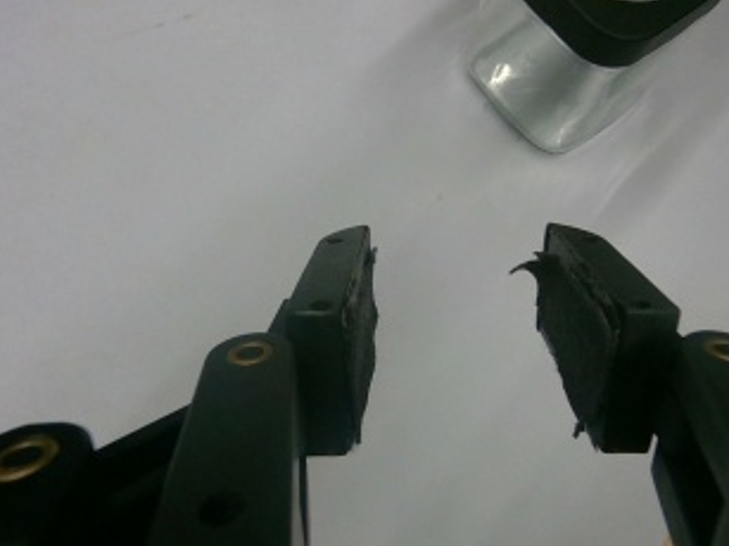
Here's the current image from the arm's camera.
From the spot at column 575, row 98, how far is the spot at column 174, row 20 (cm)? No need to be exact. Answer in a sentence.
The real-world distance between the spot at column 575, row 98 and the spot at column 174, row 20 is approximately 20 cm.
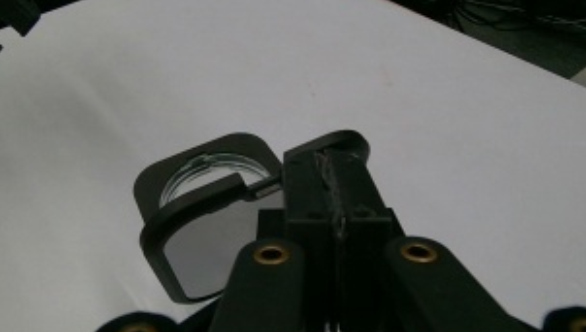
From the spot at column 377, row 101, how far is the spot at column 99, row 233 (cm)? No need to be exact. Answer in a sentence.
The real-world distance between the spot at column 377, row 101 and the spot at column 99, row 233 is approximately 25 cm.
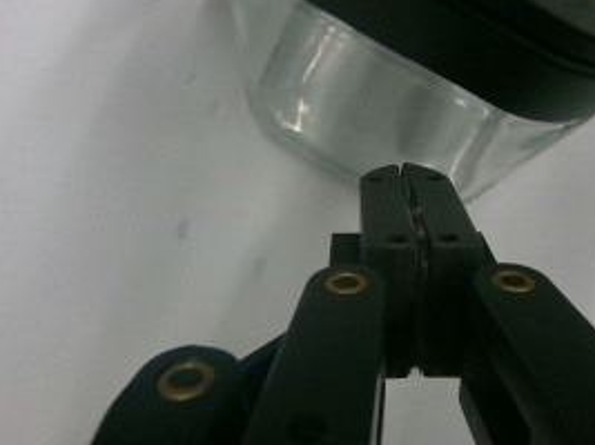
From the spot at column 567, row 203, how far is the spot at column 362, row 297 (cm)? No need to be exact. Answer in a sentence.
The real-world distance between the spot at column 567, row 203 and the spot at column 362, row 297 is approximately 10 cm.
